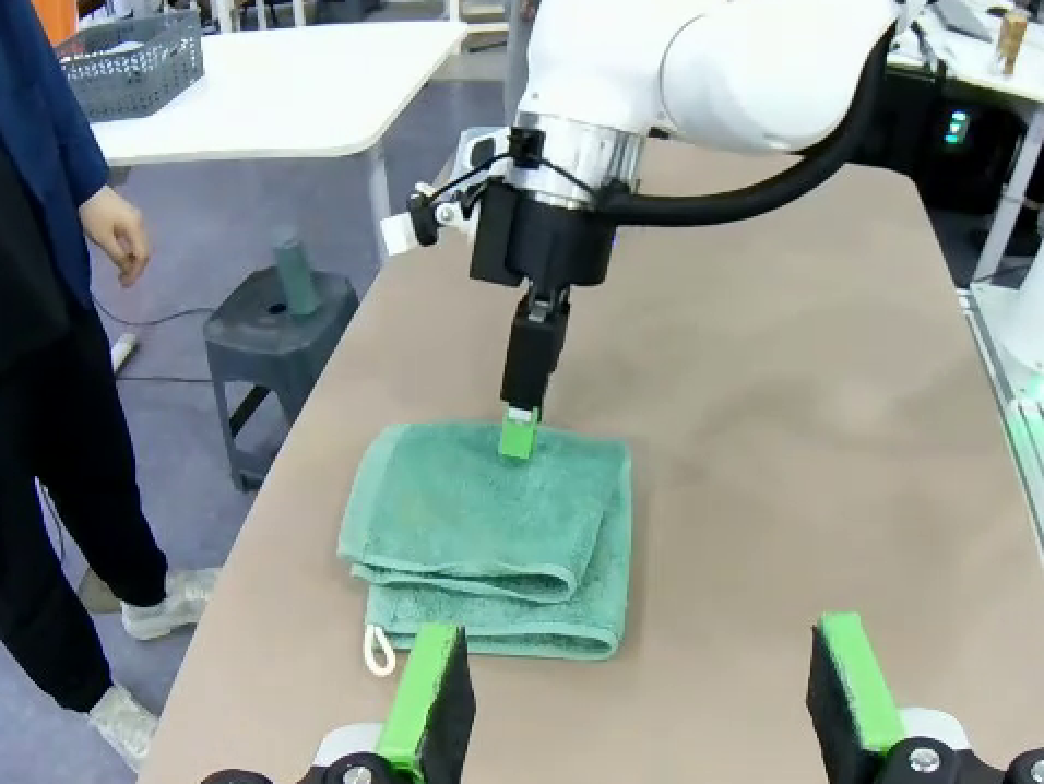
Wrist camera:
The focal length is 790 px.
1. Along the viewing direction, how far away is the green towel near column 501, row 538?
20.0 in.
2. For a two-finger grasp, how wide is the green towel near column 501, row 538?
7.7 in.
